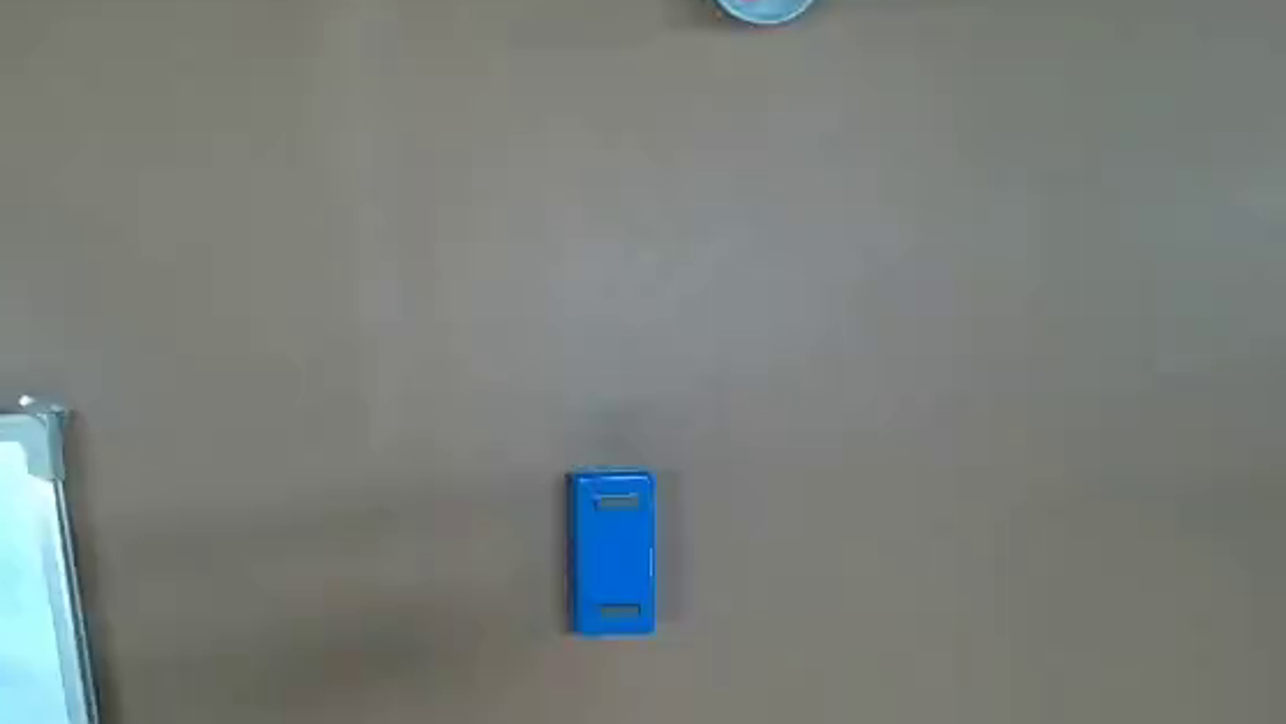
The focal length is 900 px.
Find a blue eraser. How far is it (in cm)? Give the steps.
Pixel: (609, 500)
Edges: (611, 470), (611, 634)
Apparent size = 634 − 470 = 164 px
True size ≈ 11.0 cm
Distance from the camera = focal length × true size ÷ apparent size = 900 × 11.0 ÷ 164 = 60.4 cm
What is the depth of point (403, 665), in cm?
61.8
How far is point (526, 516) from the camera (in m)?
0.611
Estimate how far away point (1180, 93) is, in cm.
60.4
